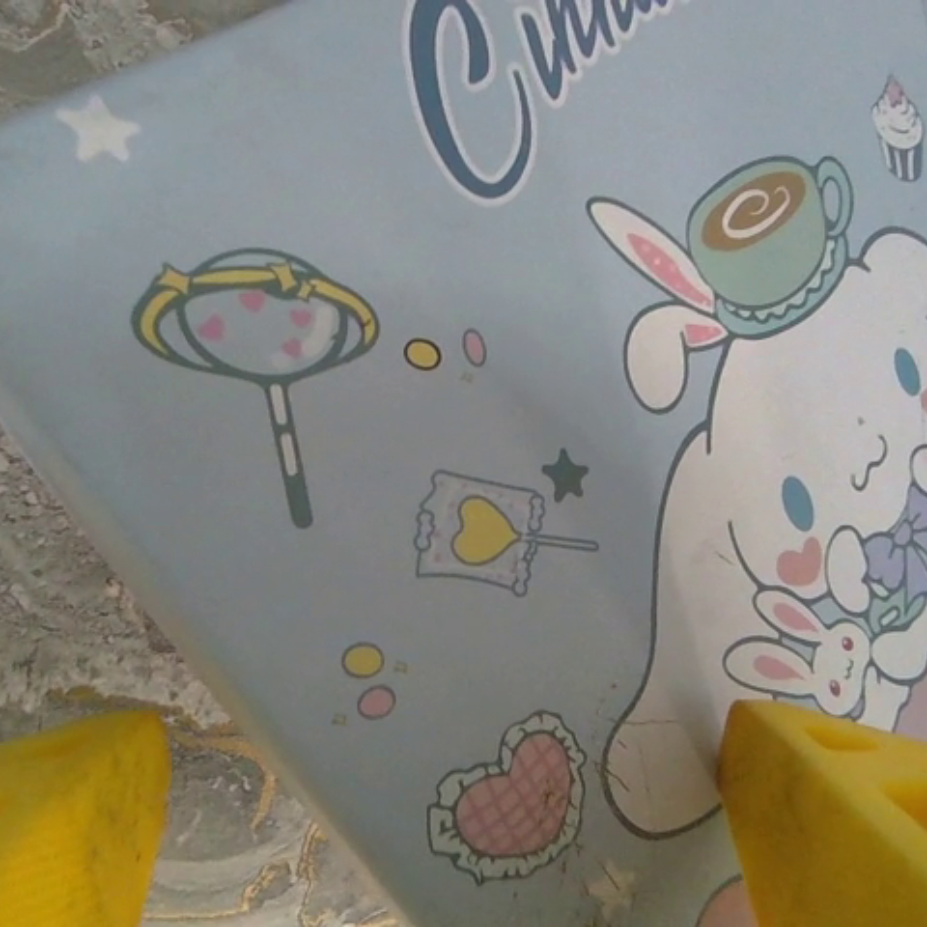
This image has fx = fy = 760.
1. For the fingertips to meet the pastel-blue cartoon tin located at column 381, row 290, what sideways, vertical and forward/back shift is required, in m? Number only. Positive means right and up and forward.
(-0.006, 0.054, 0.010)
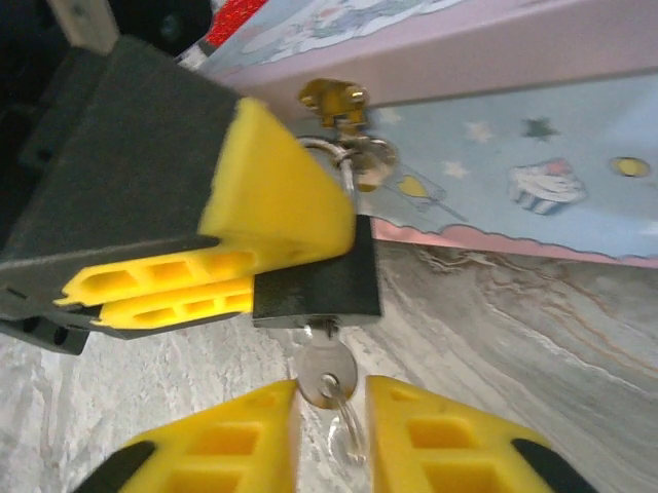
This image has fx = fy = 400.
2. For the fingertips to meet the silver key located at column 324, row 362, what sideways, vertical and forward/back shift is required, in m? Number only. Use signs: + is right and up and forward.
(-0.003, 0.004, 0.008)
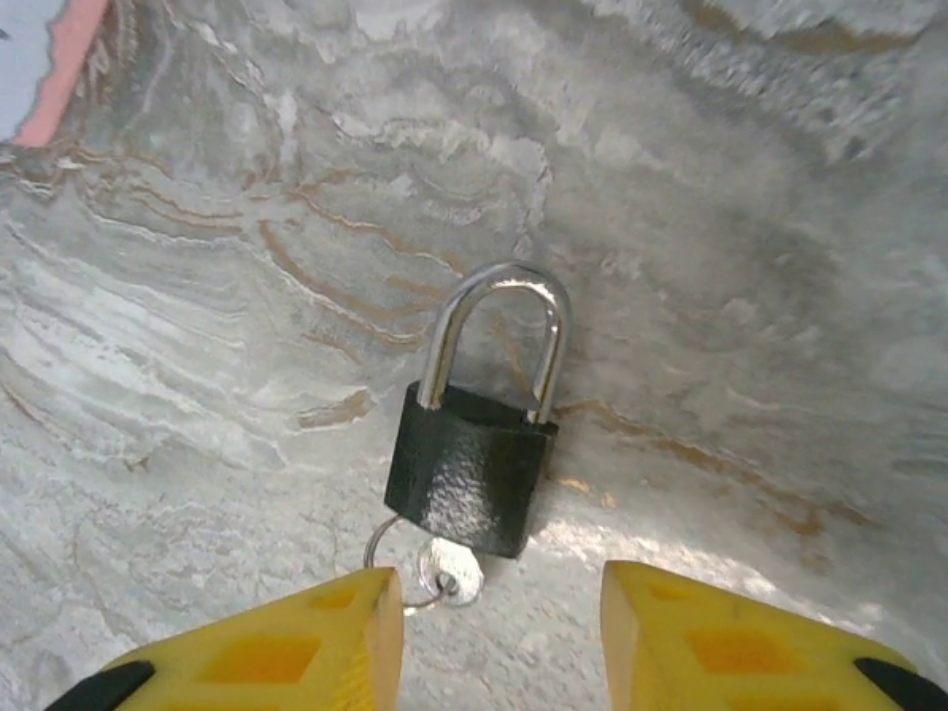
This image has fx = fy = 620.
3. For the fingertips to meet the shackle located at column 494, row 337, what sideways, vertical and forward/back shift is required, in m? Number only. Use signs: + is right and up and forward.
(-0.001, 0.021, 0.050)
